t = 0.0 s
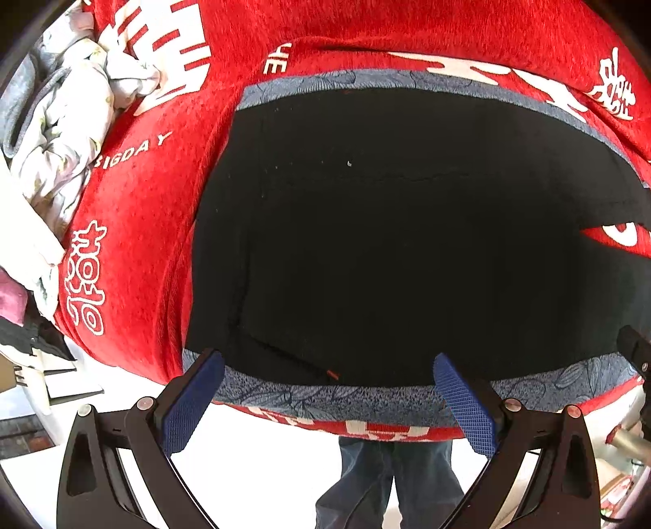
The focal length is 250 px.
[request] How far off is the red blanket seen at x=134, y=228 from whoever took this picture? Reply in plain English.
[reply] The photo places the red blanket seen at x=134, y=228 at a depth of 20.5 centimeters.
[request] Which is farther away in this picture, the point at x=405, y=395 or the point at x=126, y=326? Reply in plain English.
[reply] Of the point at x=405, y=395 and the point at x=126, y=326, the one sitting further away is the point at x=126, y=326.
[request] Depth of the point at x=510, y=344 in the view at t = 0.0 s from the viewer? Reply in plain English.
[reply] The point at x=510, y=344 in the view at t = 0.0 s is at a depth of 12.0 centimeters.
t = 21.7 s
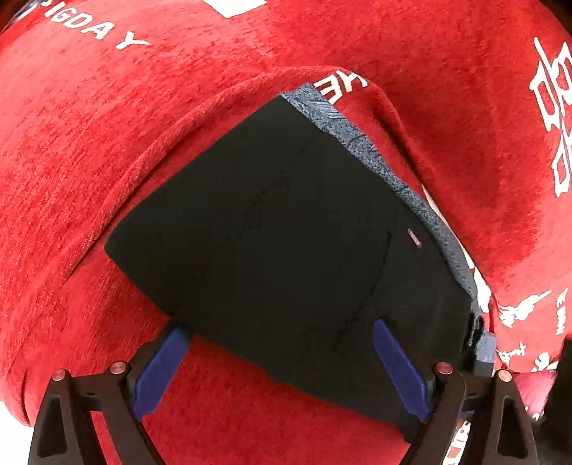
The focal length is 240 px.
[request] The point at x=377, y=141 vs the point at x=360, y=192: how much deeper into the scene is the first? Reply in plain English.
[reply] With the point at x=360, y=192 set to zero depth, the point at x=377, y=141 sits at 5.4 centimeters.
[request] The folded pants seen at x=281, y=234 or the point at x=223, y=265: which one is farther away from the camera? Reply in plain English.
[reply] Out of the folded pants seen at x=281, y=234 and the point at x=223, y=265, the one further from the camera is the folded pants seen at x=281, y=234.
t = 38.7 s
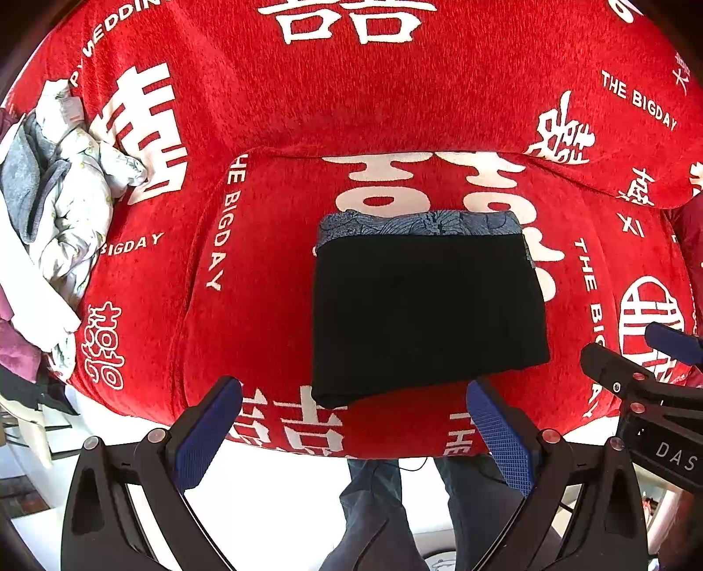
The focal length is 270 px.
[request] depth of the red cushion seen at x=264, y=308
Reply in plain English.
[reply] From the lens, the red cushion seen at x=264, y=308 is about 38.3 centimeters away.
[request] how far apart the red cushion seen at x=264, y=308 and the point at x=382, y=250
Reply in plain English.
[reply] Taking depth into account, the red cushion seen at x=264, y=308 and the point at x=382, y=250 are 19.4 centimeters apart.
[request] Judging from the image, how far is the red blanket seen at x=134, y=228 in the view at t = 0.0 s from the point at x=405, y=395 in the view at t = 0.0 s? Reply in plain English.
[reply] The real-world distance between the red blanket seen at x=134, y=228 in the view at t = 0.0 s and the point at x=405, y=395 in the view at t = 0.0 s is approximately 28.3 centimeters.
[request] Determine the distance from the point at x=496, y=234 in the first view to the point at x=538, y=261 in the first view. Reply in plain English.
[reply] The point at x=496, y=234 in the first view and the point at x=538, y=261 in the first view are 3.7 centimeters apart.
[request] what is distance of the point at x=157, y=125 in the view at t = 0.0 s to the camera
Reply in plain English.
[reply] The point at x=157, y=125 in the view at t = 0.0 s is at a depth of 22.7 centimeters.
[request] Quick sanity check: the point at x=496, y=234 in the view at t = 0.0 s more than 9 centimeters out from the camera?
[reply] yes
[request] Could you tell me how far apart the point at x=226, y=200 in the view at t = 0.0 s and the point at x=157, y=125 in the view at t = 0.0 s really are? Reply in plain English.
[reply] The Euclidean distance from the point at x=226, y=200 in the view at t = 0.0 s to the point at x=157, y=125 in the view at t = 0.0 s measures 20.9 centimeters.
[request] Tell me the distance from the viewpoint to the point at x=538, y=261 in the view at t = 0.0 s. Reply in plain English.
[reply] The photo places the point at x=538, y=261 in the view at t = 0.0 s at a depth of 12.0 centimeters.
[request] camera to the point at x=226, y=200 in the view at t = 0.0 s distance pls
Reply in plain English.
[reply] The distance between the lens and the point at x=226, y=200 in the view at t = 0.0 s is 16.9 centimeters.
